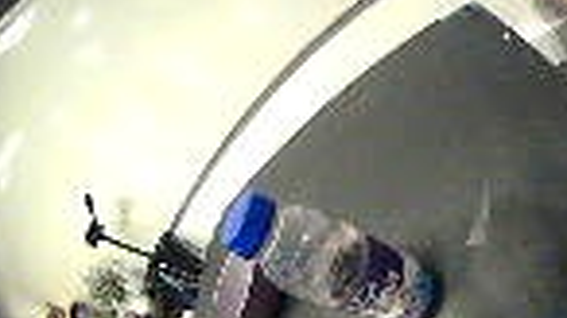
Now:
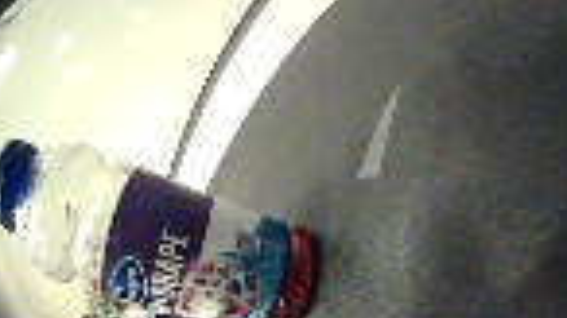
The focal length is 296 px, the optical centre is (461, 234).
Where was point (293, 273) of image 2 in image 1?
[435, 292]
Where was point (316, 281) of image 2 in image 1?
[442, 297]
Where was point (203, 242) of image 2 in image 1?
[405, 274]
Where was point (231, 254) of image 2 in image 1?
[414, 281]
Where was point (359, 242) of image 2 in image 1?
[476, 277]
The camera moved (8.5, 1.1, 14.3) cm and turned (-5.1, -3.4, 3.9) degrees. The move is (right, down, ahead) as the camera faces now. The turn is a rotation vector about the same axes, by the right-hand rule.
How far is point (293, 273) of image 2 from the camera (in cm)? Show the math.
Same point in image 1: (435, 292)
Lens distortion: too large to triangulate
Estimated depth ≈ 14.4 cm
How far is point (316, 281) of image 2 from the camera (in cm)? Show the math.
Same point in image 1: (442, 297)
Lens distortion: too large to triangulate
Estimated depth ≈ 15.9 cm
